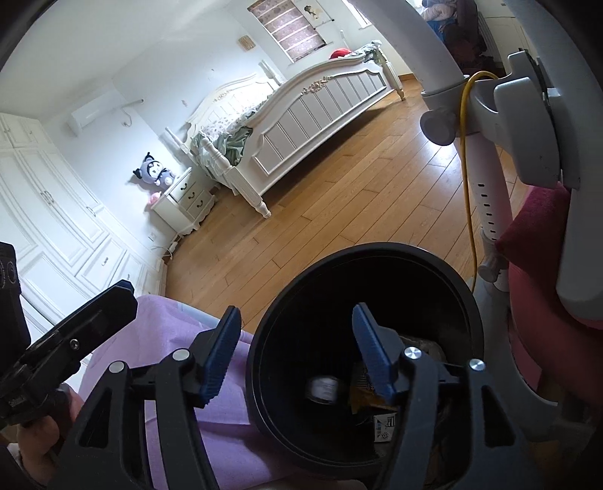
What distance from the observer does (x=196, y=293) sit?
153.1 centimetres

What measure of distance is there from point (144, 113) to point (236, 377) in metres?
3.758

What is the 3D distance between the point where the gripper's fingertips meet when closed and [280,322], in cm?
19.7

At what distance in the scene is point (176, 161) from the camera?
292.2 centimetres

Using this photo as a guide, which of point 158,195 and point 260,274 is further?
point 158,195

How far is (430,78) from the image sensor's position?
0.648ft

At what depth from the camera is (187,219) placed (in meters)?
2.539

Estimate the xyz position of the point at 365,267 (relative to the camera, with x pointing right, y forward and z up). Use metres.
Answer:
(0.094, 0.303, -0.021)

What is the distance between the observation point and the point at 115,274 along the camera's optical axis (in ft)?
4.409

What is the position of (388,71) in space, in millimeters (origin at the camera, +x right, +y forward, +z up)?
(899, 1609, 1752)

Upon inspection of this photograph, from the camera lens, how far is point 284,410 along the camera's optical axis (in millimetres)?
242

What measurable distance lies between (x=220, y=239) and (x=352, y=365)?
1686 millimetres

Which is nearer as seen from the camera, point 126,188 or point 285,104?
point 285,104

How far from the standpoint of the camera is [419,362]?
6.8 centimetres

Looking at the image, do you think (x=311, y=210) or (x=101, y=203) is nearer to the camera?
(x=311, y=210)

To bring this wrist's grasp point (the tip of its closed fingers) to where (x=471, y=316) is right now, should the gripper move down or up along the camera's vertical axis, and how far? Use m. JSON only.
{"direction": "down", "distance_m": 0.022}

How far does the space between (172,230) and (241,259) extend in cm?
180.4

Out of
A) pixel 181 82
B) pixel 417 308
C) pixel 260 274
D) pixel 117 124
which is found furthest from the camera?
pixel 181 82

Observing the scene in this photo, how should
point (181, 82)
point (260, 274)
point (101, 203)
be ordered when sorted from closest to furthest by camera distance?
point (260, 274), point (101, 203), point (181, 82)

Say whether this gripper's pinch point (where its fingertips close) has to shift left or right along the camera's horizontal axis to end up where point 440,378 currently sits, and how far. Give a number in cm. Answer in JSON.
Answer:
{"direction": "right", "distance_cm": 5.3}

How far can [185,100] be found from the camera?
264.0 cm

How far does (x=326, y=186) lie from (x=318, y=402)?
4.254 feet

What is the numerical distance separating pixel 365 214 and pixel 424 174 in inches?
15.01

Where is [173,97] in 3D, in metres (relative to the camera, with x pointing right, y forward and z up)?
(-1.828, 2.525, 2.291)

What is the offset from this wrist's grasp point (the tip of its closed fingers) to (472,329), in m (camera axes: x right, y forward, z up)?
(0.154, 0.022, -0.032)

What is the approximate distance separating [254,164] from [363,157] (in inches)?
29.21

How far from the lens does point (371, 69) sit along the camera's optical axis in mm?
1559
